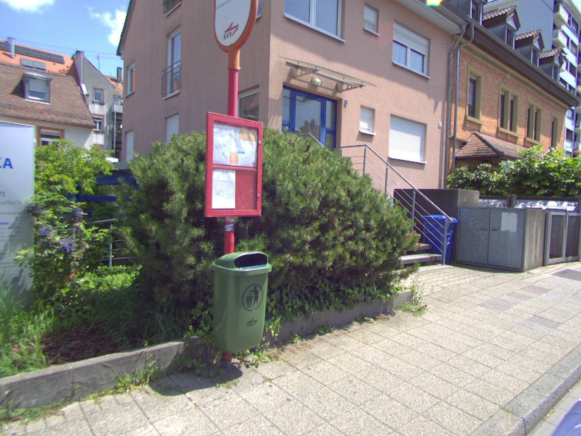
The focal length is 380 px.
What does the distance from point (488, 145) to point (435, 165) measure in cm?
226

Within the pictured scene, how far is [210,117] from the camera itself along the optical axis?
277cm

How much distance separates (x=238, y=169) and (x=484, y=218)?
23.3 feet

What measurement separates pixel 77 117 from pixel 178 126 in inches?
506

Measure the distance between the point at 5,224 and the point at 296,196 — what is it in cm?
558

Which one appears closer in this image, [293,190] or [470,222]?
[293,190]

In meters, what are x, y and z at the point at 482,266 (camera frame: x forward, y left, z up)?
(8.15, -4.04, -0.99)

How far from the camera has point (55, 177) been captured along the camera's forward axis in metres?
5.70

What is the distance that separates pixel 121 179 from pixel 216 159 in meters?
1.11

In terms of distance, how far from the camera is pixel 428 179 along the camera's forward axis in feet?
43.1

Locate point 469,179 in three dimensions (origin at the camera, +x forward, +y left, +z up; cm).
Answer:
(1330, -619, 130)

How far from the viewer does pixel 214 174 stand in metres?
2.88

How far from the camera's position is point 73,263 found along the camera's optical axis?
3.75 m

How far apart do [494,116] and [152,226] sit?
17.2m

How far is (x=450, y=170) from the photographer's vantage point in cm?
1410

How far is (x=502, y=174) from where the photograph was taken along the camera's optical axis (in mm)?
12643

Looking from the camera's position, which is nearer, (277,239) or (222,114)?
(222,114)

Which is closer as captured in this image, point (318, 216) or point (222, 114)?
point (222, 114)

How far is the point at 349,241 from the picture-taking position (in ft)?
12.7

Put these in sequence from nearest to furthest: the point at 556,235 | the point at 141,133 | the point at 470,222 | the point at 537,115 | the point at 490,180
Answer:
the point at 470,222 < the point at 556,235 < the point at 490,180 < the point at 141,133 < the point at 537,115

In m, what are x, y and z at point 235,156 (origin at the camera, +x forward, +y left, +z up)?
(3.00, 0.43, 0.47)

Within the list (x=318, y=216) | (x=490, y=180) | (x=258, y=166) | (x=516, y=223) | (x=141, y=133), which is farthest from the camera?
(x=141, y=133)

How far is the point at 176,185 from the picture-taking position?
3113 millimetres
